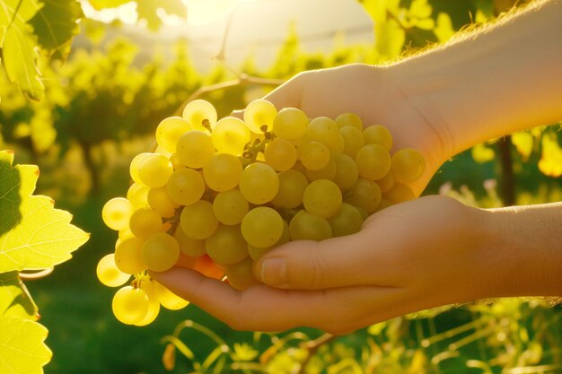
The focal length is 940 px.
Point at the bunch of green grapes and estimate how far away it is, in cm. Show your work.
Pixel: (243, 196)
Edge pixels: (98, 266), (416, 151)
Size in the image = sqrt((416 - 98)**2 + (266 - 151)**2) = 338 px
Physical size ~ 18.0 cm
Distance from the camera = focal length * physical size / size in the image = 940 * 18.0 / 338 = 50.1 cm
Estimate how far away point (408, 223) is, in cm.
47.4
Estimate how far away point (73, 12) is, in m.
0.511
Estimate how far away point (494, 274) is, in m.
0.499
